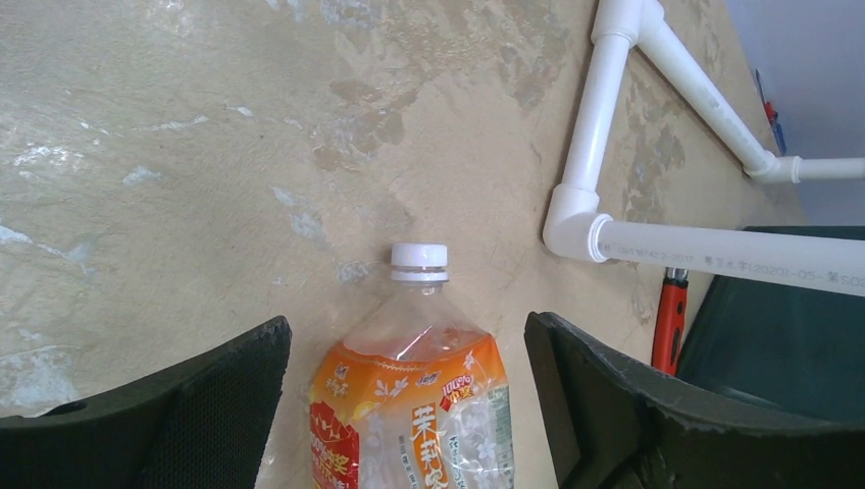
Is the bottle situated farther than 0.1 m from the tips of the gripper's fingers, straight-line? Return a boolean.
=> false
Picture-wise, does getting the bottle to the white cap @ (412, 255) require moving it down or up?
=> up
